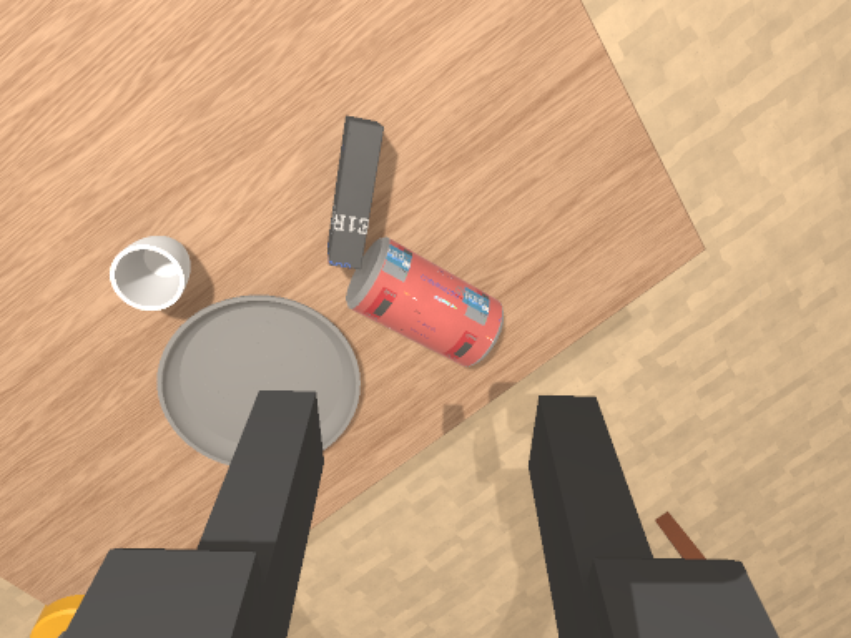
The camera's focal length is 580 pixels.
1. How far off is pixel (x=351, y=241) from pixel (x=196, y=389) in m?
0.208 metres
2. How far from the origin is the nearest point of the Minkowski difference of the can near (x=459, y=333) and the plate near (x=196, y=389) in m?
0.025 metres
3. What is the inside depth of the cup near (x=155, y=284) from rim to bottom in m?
0.051 metres
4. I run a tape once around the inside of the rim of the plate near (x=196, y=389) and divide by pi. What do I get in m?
0.165 metres
